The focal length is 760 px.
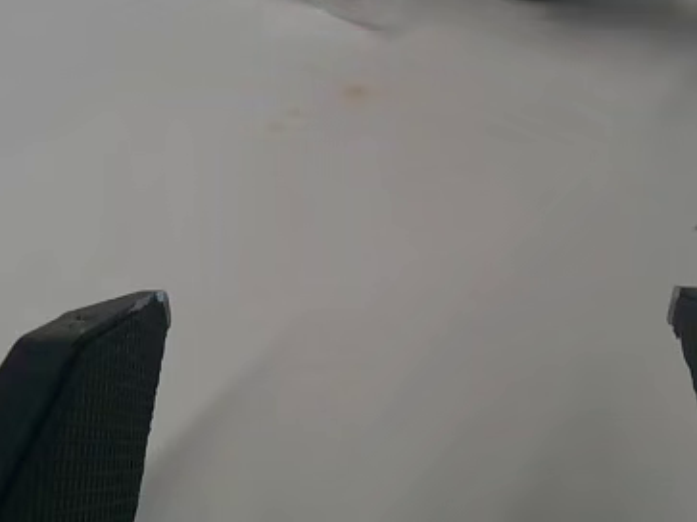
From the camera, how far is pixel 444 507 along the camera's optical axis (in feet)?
0.48

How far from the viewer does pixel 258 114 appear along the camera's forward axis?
0.24 m

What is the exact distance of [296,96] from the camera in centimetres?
24.9

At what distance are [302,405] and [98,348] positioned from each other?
8.7 centimetres

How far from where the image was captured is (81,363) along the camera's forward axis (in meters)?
0.07

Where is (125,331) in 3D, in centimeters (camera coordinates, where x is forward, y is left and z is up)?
(8.8, 2.5, -0.8)

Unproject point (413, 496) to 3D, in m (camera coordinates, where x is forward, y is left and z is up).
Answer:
(0.147, -0.013, -0.045)

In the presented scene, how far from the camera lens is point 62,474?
6.9 centimetres

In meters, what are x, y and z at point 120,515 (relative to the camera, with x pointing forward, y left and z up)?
(0.084, 0.025, -0.028)

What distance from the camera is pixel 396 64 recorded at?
0.865 ft

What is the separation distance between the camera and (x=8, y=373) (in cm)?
7.2

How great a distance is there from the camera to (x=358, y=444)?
15.6 cm

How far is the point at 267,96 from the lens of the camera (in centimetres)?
24.8
